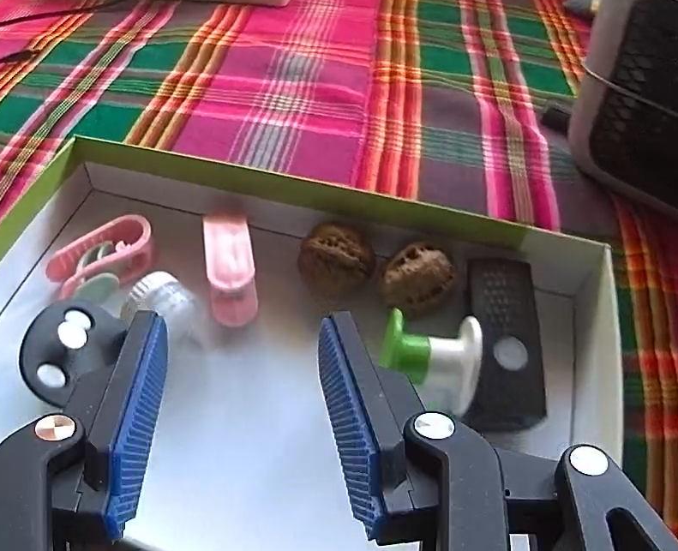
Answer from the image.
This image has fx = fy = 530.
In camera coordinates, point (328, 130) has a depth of 10.8 inches.
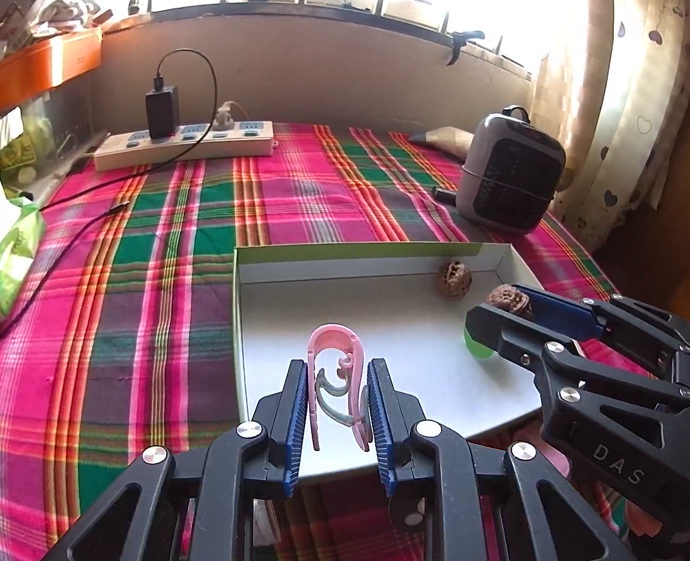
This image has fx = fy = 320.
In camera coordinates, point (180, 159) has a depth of 13.3 inches.
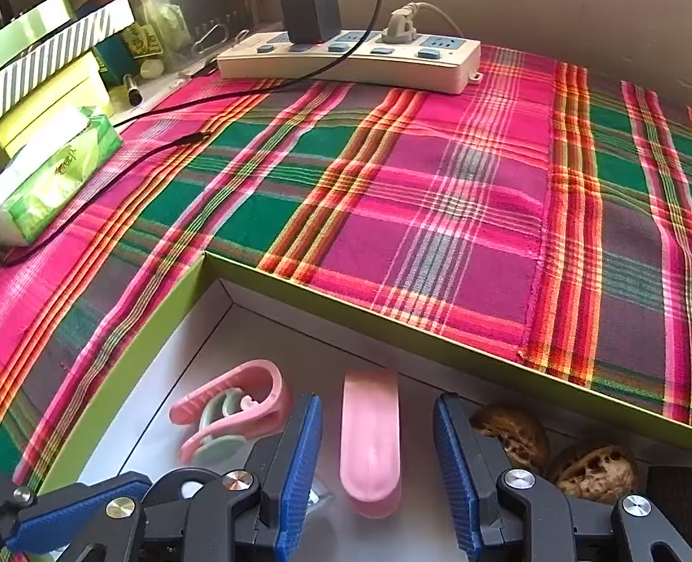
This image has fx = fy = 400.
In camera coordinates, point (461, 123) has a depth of 9.7 inches.
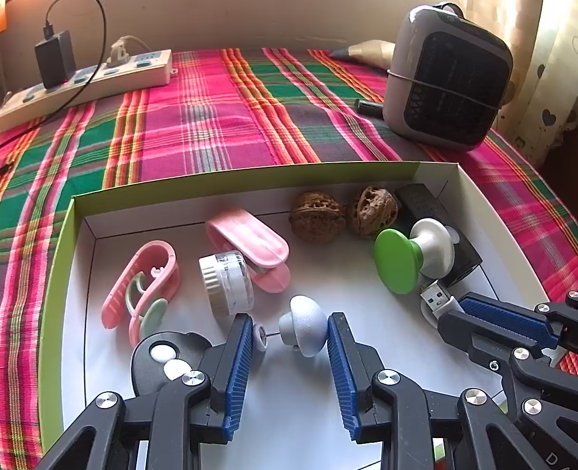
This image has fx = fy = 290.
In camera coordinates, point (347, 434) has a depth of 3.9 inches.
